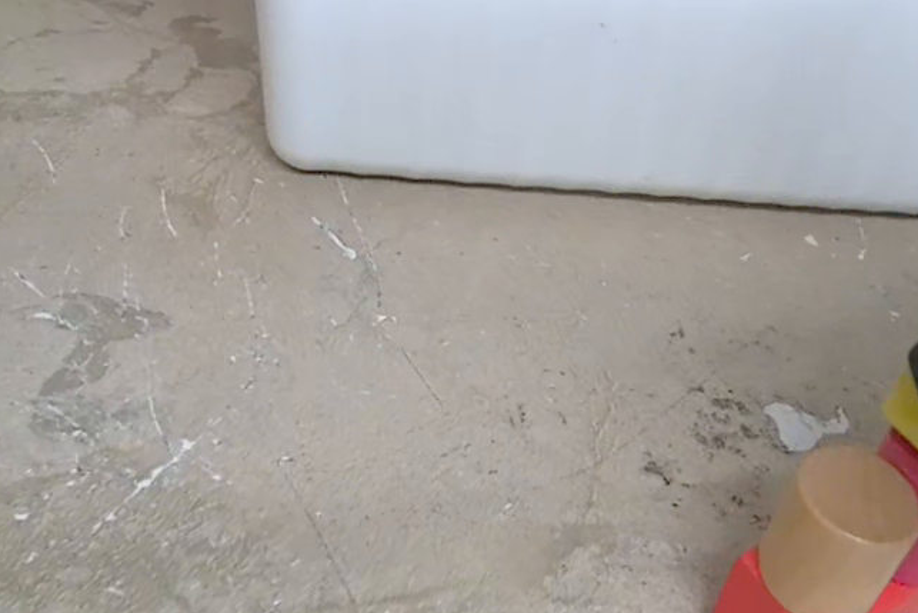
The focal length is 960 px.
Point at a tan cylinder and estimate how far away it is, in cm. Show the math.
Position in the image: (841, 535)
Edges: (788, 610), (886, 460)
Span in the image = sqrt((886 - 788)^2 + (610 - 460)^2) = 179 px
Actual span: about 4.0 cm
Distance from the camera = focal length * actual span / span in the image = 960 * 4.0 / 179 = 21.5 cm
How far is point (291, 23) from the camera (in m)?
0.320
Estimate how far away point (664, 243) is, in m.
0.383
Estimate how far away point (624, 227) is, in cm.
38.6
